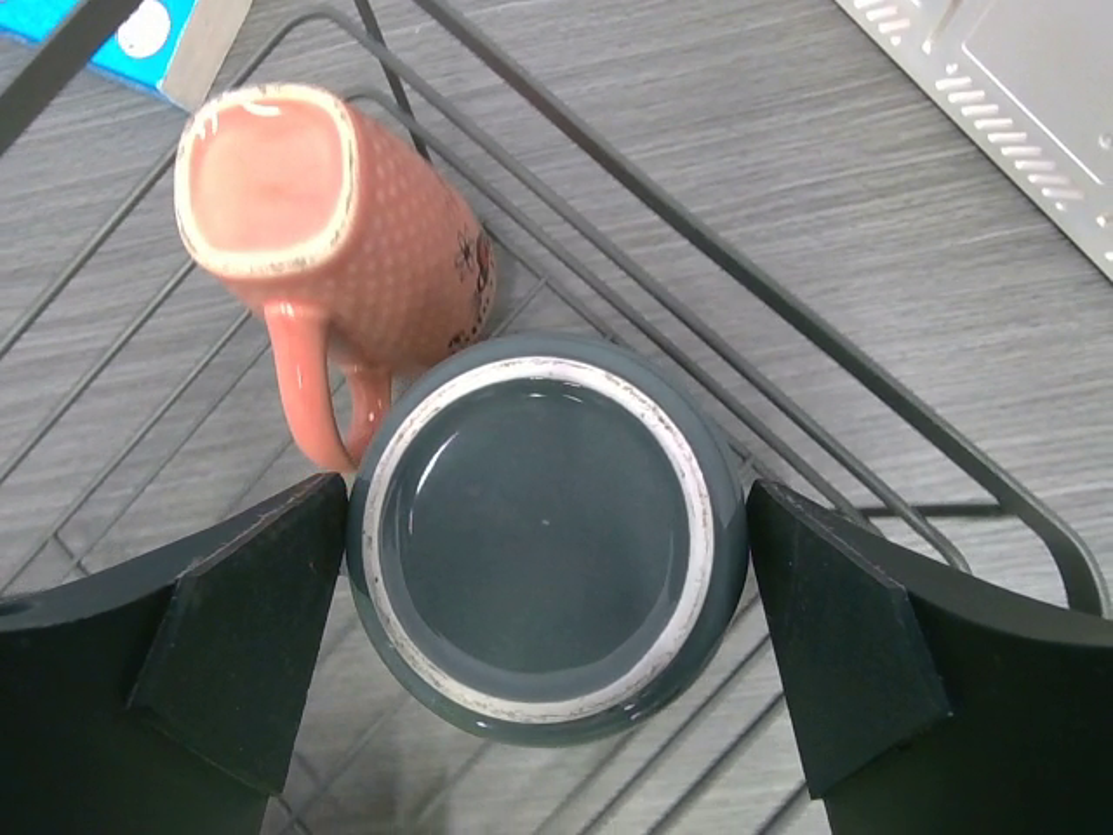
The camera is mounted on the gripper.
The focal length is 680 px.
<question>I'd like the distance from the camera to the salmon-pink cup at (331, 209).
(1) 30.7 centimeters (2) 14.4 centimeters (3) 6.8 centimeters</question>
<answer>(2)</answer>
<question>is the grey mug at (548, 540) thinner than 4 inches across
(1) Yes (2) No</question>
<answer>(1)</answer>
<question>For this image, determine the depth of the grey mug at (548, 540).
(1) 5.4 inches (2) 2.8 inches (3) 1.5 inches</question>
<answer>(1)</answer>
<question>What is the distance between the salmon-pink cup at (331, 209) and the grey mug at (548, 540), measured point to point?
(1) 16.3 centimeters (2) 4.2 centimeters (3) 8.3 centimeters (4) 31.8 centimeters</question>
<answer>(3)</answer>
